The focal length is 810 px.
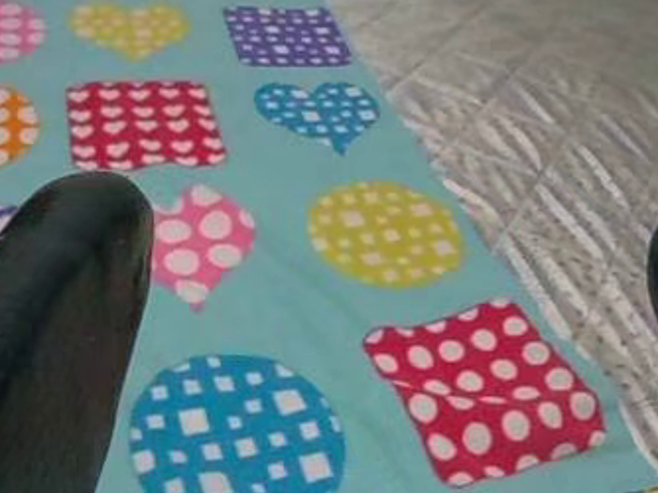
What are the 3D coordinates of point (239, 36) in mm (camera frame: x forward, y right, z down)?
(855, -96, -226)

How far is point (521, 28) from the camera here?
0.997 metres

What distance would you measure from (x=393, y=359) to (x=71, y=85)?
1.307 ft

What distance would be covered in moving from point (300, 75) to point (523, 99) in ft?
0.800

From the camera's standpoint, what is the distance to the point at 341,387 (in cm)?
53.0

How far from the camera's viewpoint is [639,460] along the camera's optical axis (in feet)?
1.707

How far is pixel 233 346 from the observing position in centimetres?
54.2

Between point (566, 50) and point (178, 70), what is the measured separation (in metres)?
0.487

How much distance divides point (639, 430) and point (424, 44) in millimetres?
529

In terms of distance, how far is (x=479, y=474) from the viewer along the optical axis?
19.38 inches

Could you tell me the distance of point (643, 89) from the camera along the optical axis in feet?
3.038

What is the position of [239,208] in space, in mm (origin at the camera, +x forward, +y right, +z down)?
(645, -71, -31)

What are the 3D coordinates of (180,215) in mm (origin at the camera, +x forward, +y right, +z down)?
(626, -114, -24)

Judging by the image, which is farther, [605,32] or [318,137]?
[605,32]

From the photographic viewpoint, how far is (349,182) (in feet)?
2.276

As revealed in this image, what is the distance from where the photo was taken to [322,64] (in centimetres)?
84.3

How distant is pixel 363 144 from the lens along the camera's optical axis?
0.739 metres

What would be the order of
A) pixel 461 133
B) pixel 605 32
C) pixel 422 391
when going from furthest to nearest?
pixel 605 32 > pixel 461 133 > pixel 422 391

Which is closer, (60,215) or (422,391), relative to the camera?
(60,215)

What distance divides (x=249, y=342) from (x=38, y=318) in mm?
479

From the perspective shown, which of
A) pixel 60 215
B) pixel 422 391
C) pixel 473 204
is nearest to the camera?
pixel 60 215

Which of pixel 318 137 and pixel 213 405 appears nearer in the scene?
pixel 213 405

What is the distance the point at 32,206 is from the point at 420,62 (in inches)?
32.83
